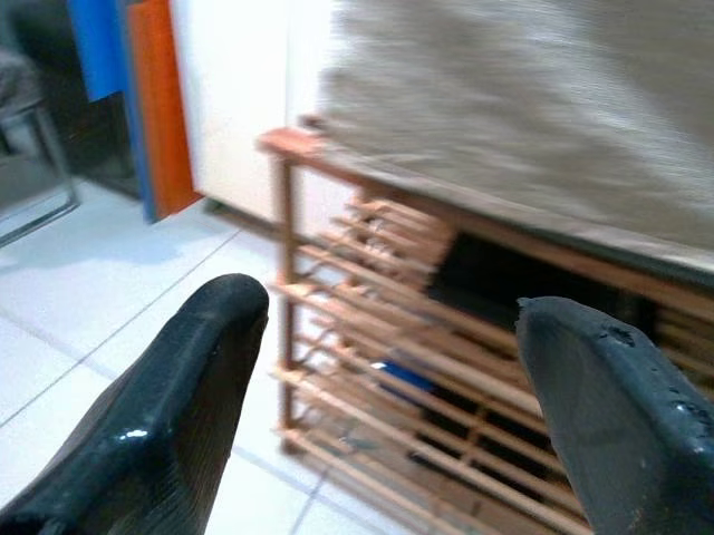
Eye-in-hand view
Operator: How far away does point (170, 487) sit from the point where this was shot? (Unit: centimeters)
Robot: 6.0 cm
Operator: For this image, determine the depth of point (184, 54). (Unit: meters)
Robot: 0.986 m
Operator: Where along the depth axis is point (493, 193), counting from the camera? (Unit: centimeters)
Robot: 30.0 cm
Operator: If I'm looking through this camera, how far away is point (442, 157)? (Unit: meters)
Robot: 0.301 m
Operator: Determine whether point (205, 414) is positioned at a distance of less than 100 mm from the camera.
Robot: yes
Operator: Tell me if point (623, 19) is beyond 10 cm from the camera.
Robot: yes
